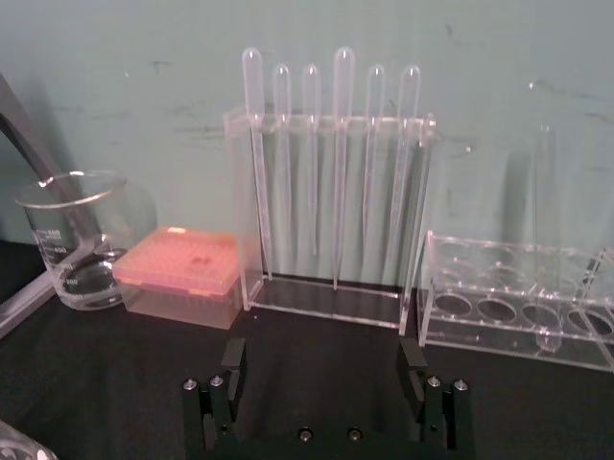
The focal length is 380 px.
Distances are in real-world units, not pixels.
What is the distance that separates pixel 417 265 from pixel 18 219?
490mm

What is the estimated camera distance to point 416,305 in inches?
14.67

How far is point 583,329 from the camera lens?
30.8cm

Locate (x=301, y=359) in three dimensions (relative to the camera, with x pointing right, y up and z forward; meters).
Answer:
(-0.002, -0.109, 0.315)

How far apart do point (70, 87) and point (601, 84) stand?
46.6cm

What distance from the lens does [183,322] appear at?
35.6 centimetres

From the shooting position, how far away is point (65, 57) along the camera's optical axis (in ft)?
1.185

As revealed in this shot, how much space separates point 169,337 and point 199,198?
147 mm

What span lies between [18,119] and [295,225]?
0.274 m

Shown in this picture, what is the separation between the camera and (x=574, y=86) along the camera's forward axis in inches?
11.10

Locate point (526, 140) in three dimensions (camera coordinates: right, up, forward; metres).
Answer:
(0.182, 0.074, 0.307)

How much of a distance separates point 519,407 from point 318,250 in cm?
21.7

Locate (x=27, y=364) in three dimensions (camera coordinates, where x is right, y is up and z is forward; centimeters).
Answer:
(-23.2, -11.3, 31.4)

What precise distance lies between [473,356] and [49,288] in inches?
16.21

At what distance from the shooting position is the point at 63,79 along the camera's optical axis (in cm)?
37.2

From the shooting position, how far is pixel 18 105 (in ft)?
1.122

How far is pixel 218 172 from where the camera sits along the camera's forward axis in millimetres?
384

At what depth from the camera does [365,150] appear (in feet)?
1.090
